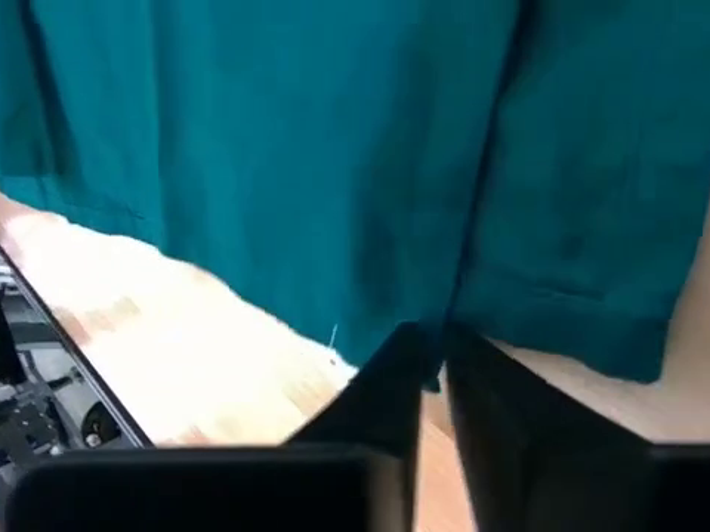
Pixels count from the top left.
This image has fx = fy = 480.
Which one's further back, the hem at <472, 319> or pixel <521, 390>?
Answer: the hem at <472, 319>
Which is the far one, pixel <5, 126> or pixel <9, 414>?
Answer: pixel <9, 414>
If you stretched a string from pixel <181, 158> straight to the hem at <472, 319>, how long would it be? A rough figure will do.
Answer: 11 centimeters
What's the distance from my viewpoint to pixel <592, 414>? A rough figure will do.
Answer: 6 centimeters
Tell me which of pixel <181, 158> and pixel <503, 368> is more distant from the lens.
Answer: pixel <181, 158>
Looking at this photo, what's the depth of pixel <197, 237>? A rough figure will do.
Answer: 18 centimeters
